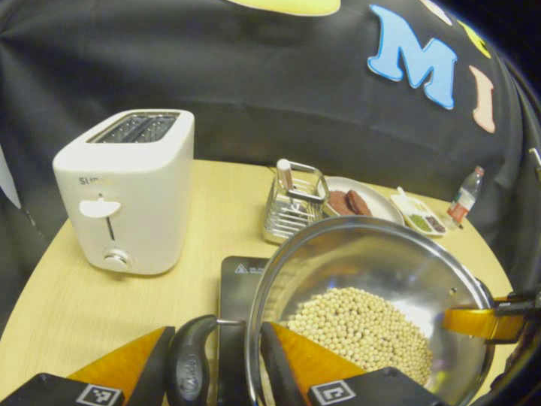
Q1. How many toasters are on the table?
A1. One

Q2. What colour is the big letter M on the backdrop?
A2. Blue

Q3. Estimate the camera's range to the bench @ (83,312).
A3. Approximately 18.6 centimeters.

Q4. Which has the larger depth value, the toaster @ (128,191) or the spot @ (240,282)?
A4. Looks like the spot @ (240,282).

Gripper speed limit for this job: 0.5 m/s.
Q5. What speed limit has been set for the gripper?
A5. 0.5 m/s

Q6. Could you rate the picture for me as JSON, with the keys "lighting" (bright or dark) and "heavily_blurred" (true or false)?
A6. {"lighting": "bright", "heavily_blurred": false}

